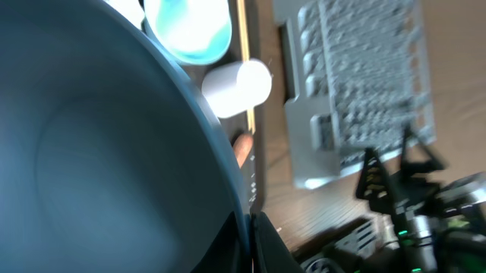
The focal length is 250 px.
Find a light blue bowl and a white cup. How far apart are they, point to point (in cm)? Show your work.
Light blue bowl: pixel (190, 23), depth ≈ 28.2 cm
White cup: pixel (237, 83), depth ≈ 31.4 cm
Offset across the image ≈ 8.3 cm
Depth offset = 31.4 − 28.2 = 3.2 cm
Straight-line distance = √(offset across the image² + depth offset²) = √(8.3² + 3.2²) = 8.9 cm
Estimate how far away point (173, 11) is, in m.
0.284
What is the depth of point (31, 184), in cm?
15.2
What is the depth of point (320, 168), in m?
0.435
